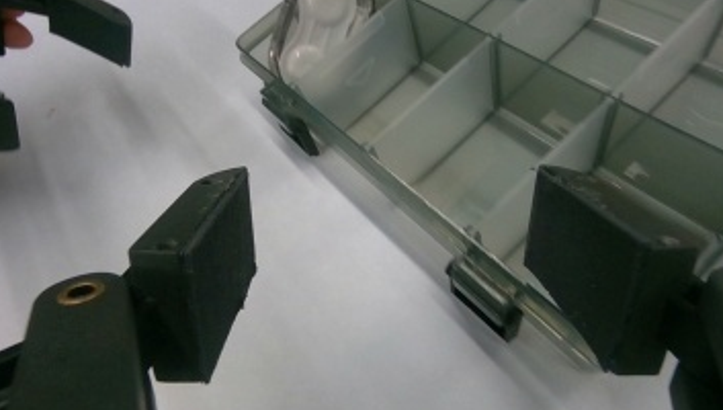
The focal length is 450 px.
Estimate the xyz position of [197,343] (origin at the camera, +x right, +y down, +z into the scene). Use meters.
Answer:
(-0.027, 0.023, 0.074)

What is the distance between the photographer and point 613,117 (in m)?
0.143

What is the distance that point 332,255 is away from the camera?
0.609ft

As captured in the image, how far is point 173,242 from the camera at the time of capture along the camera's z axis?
72 mm

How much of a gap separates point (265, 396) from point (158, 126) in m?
0.171

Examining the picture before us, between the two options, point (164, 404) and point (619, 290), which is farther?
point (164, 404)

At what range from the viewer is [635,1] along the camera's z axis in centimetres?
18.7

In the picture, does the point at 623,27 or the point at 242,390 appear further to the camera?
the point at 623,27

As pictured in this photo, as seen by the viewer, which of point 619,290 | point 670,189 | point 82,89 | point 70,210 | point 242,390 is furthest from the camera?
point 82,89

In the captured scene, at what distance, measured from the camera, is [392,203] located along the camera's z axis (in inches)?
7.43

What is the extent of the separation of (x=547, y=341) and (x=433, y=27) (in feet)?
0.434

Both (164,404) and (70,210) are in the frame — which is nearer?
(164,404)

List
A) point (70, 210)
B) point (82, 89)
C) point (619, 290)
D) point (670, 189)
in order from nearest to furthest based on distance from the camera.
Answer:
point (619, 290), point (670, 189), point (70, 210), point (82, 89)

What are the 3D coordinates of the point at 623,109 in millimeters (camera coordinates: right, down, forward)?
(82, -30, 138)

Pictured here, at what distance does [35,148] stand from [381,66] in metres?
0.237

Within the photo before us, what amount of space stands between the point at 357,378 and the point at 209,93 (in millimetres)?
183

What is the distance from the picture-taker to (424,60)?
0.217 meters

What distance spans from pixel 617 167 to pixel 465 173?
55mm

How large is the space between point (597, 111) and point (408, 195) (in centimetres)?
6.3

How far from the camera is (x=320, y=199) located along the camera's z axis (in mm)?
200

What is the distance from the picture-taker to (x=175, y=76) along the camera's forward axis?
0.276 metres

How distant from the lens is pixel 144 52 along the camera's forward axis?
0.300m

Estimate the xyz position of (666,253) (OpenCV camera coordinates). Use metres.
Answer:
(0.046, 0.007, 0.067)
